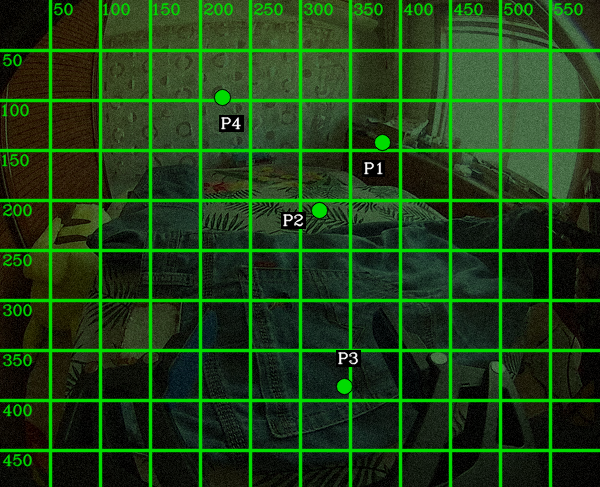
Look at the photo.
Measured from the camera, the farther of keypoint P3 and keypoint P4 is keypoint P4.
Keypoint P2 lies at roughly 0.40 metres from the camera.
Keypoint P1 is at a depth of 1.62 metres.
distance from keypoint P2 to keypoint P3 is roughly 0.31 metres
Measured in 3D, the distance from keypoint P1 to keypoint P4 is 1.34 metres.
